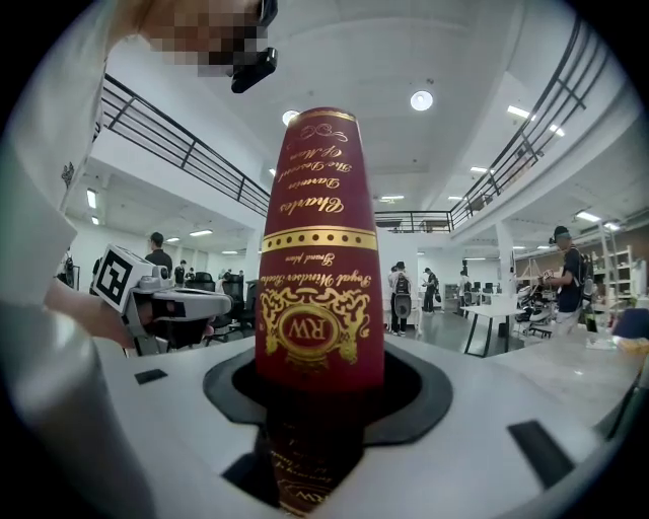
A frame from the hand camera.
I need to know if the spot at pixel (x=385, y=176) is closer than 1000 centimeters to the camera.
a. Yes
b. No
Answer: a
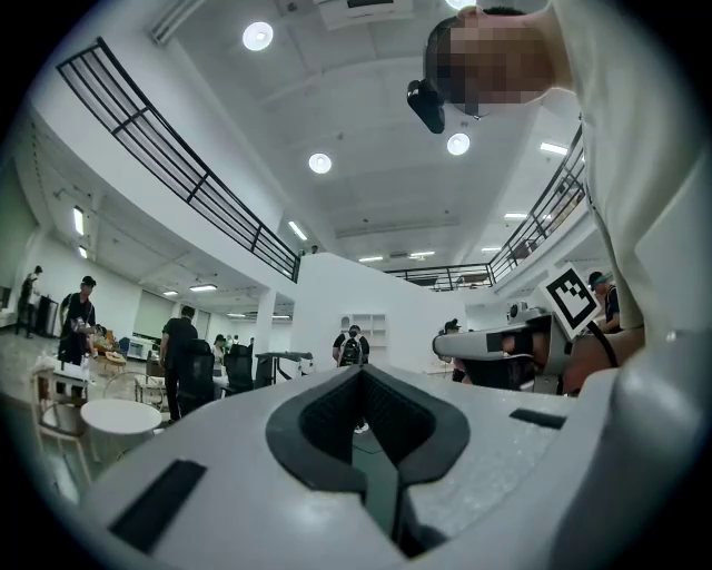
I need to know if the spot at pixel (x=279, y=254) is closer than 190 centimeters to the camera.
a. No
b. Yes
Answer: a
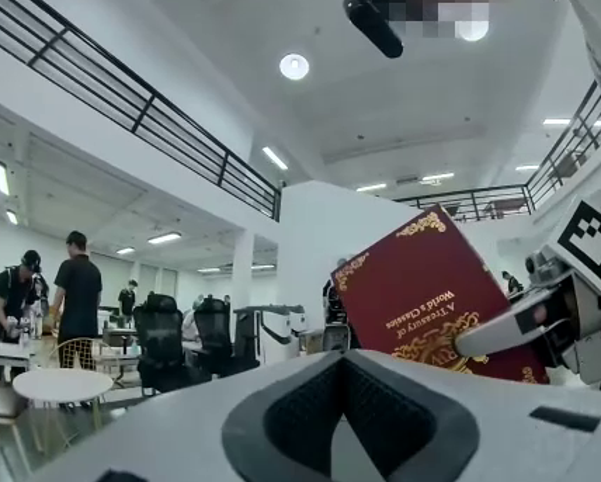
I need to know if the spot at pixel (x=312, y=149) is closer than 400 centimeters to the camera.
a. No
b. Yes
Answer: a
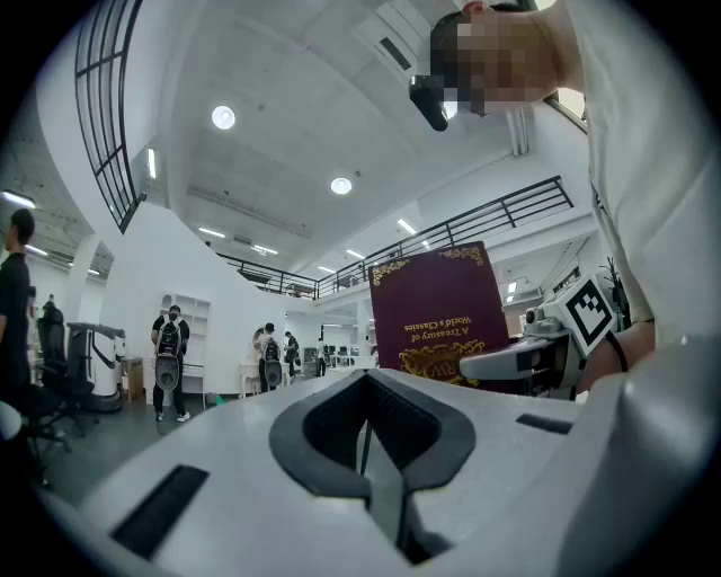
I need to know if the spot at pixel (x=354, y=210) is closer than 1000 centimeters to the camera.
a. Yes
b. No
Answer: a
